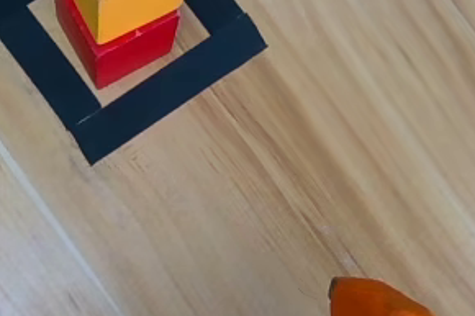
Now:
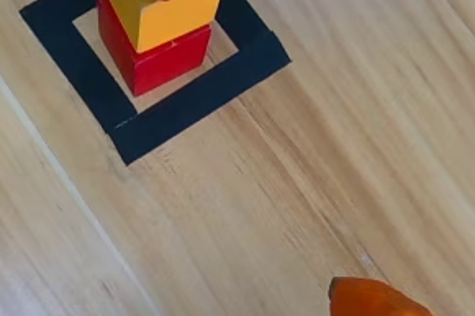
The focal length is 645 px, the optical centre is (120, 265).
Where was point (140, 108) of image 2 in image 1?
[104, 102]
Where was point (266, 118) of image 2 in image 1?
[240, 110]
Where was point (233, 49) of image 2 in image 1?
[204, 34]
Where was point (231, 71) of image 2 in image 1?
[202, 58]
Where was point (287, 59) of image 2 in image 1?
[263, 44]
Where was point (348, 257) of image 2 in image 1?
[329, 259]
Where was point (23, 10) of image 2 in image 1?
out of view
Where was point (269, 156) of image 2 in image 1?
[244, 151]
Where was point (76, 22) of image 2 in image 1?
[31, 6]
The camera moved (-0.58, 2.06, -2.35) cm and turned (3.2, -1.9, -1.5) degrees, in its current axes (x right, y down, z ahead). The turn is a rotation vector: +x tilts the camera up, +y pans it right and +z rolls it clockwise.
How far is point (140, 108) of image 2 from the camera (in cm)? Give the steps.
In image 1: (104, 102)
Lens distortion: small
Without the rotation = (104, 102) rotated by (-3.2, 1.9, 1.5) degrees = (129, 140)
Parallax in y = 140 - 108 = 32 px
Pixels from centre = 140 - 265 = -125 px
Depth = (focal length * move down - pixels from centre * move ahead) / parallax = (645 * 2.06 - (-125) * (-2.35)) / 32 = (1328.7 - 293.75) / 32 = 1034.95 / 32 = 32.3 cm
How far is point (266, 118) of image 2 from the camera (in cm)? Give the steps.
In image 1: (240, 110)
Lens distortion: small
Without the rotation = (240, 110) rotated by (-3.2, 1.9, 1.5) degrees = (264, 150)
Parallax in y = 150 - 118 = 32 px
Pixels from centre = 150 - 265 = -115 px
Depth = (focal length * move down - pixels from centre * move ahead) / parallax = (645 * 2.06 - (-115) * (-2.35)) / 32 = (1328.7 - 270.25) / 32 = 1058.45 / 32 = 33.1 cm
